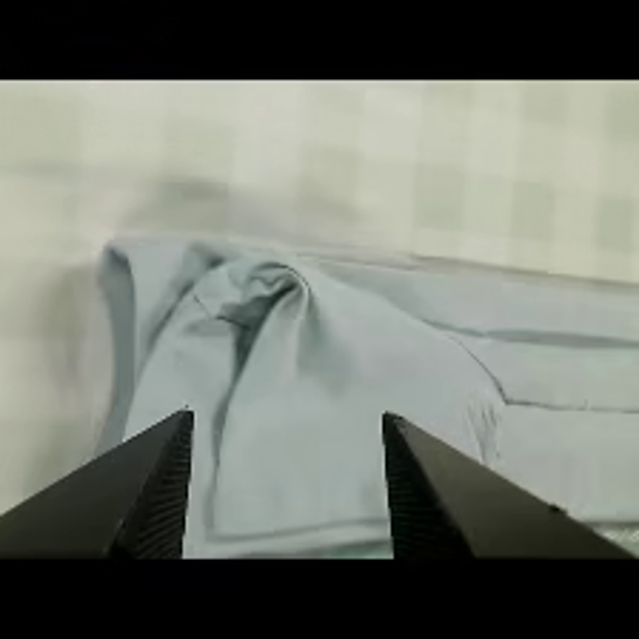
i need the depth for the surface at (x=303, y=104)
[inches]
roughly 15 inches
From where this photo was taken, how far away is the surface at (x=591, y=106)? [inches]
roughly 18 inches
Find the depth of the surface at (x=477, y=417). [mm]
roughly 444 millimetres
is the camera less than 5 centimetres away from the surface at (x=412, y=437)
no
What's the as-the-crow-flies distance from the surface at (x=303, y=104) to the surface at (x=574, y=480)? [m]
roughly 0.32 metres
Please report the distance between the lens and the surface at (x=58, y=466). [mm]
roughly 339 millimetres
